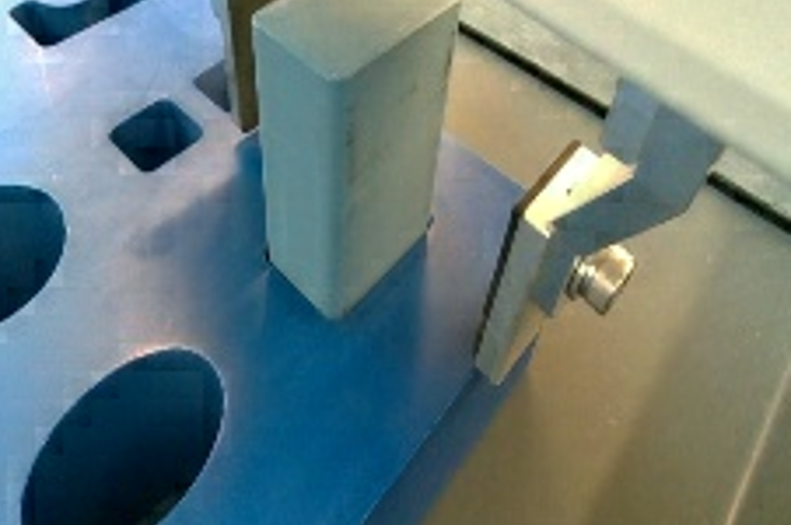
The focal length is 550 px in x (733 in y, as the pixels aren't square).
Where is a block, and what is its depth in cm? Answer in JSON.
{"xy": [351, 64], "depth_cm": 10.3}
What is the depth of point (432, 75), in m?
0.121
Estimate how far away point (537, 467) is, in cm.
17.3
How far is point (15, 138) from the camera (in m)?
0.173
